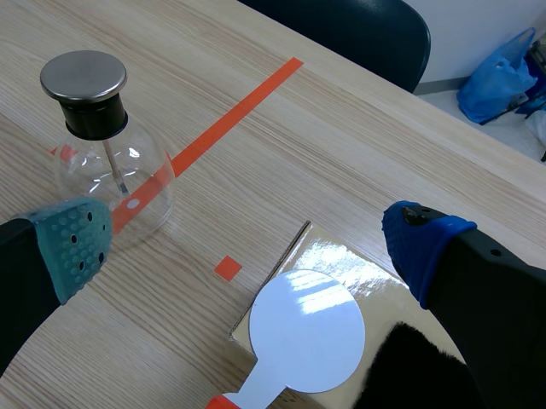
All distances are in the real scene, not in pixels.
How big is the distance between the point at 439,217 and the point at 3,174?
39.9 cm

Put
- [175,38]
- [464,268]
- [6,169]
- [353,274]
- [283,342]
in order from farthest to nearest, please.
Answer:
[175,38]
[6,169]
[353,274]
[283,342]
[464,268]

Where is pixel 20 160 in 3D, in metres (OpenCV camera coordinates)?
(-0.266, -0.043, 0.340)

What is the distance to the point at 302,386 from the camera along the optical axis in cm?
18.0

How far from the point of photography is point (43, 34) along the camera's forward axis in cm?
44.7

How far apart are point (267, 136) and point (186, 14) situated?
279 millimetres

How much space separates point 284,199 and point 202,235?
96 mm

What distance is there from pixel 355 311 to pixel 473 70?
6.068 feet

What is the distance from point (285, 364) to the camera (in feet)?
0.605

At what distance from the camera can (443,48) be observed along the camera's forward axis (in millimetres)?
1434

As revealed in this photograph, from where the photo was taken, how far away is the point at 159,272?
0.304m

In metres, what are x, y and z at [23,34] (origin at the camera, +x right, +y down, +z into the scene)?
(-0.341, -0.226, 0.441)

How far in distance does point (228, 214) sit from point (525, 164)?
0.424 metres

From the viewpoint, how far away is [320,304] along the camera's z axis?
0.205 metres

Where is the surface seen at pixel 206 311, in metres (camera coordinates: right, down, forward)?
(-0.062, 0.096, 0.293)

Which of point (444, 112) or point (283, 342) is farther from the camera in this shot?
point (444, 112)

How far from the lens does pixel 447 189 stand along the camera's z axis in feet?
1.359

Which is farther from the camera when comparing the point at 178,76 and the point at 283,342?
the point at 178,76

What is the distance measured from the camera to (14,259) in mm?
75

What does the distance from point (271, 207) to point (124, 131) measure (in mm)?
167

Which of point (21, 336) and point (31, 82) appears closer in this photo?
point (21, 336)

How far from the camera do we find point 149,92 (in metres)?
0.420

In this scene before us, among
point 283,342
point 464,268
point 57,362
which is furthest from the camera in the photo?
point 57,362
